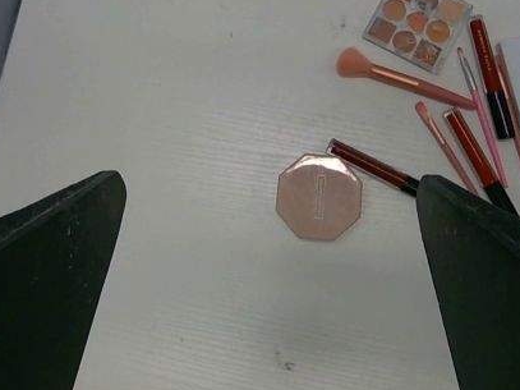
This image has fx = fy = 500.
Q: The peach brush at (351,63) is the target. Which way does the pink brush at (465,65) have to move in the image to reach it, right or left?
A: left
Q: Is 50 cm forward too far, in the sense that the gripper's fingertips would go past the peach brush at (351,63)?
A: yes
Q: Hey, if I nudge the gripper 8.8 cm forward, are the fingertips going to end up past the pink brush at (465,65)?
A: no
